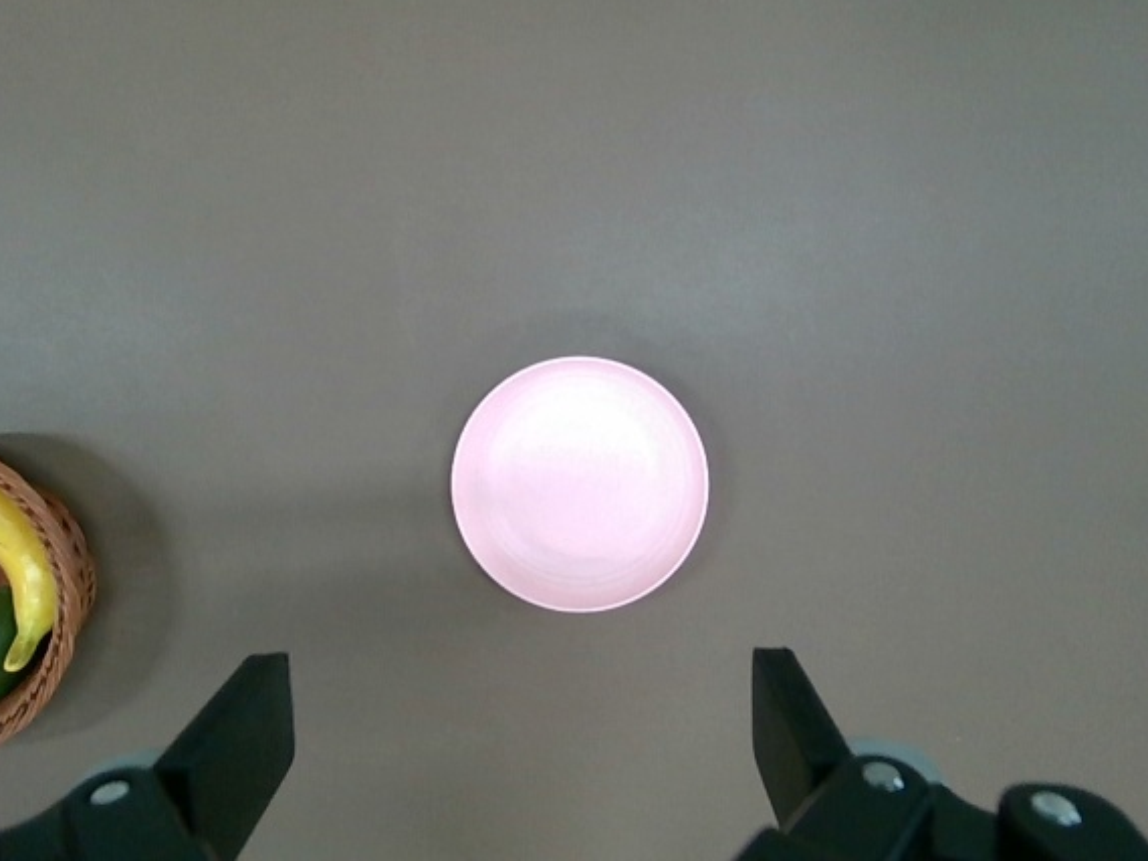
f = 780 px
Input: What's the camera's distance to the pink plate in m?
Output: 0.611 meters
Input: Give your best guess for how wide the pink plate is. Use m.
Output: 0.198 meters
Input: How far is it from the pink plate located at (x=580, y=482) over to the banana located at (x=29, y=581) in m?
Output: 0.414 meters
